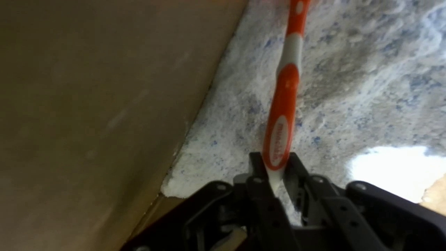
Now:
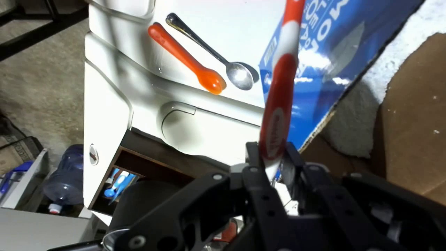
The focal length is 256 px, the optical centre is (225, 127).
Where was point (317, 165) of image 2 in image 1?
on the gripper
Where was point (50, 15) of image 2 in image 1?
out of view
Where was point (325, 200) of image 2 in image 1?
on the gripper
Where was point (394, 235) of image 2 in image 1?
on the gripper
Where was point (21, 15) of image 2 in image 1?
out of view
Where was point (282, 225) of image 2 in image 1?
on the gripper
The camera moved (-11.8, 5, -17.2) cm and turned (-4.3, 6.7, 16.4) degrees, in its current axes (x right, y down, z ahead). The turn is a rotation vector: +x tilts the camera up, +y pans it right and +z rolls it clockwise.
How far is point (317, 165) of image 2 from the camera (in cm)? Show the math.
In image 1: it moves with the camera, so can't triangulate
Depth ≈ 13.2 cm
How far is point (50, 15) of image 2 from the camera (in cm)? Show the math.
In image 1: out of view, so can't triangulate
Depth ≈ 111.3 cm
